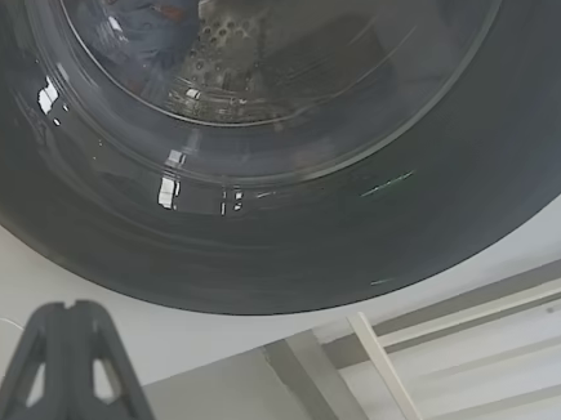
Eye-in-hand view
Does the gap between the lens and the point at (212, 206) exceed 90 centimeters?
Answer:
Nope.
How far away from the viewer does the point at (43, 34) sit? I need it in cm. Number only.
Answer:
41.0
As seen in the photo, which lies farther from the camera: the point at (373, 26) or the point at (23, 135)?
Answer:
point at (373, 26)
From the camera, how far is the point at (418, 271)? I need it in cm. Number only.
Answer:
47.0
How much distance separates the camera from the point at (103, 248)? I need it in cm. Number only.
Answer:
44.7
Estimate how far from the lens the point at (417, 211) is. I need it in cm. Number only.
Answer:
45.7
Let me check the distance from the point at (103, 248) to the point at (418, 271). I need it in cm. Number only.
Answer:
21.6
